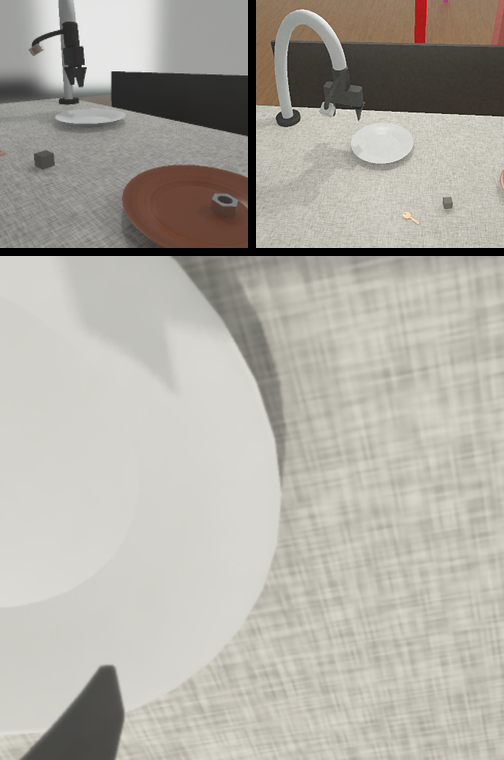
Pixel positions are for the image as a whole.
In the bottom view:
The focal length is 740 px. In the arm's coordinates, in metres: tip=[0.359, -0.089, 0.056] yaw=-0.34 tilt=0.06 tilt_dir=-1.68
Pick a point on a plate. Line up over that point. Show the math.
Plate: pixel (31, 440)
Spot straight below the gripper: (331, 439)
Gap right in the image ≈ -0.090 m
Gap up in the image ≈ 0.005 m
Image right, in the arm's axes = (cos(yaw), sin(yaw)) = (cos(-0.34), sin(-0.34)) = (0.943, -0.333)
Image up, in the arm's axes = (-sin(yaw), cos(yaw)) = (0.333, 0.943)
Move = gap right × image right + gap up × image up = -0.090 × (0.943, -0.333) + 0.005 × (0.333, 0.943) = (-0.083, 0.035) m
Goal = tip + move = (0.359, -0.089) + (-0.083, 0.035) = (0.276, -0.054) m
Length of the move = √((-0.083)² + 0.035²) = 0.090 m
Lined up already (within 0.02 m)? 0.090 ≥ 0.02, so no
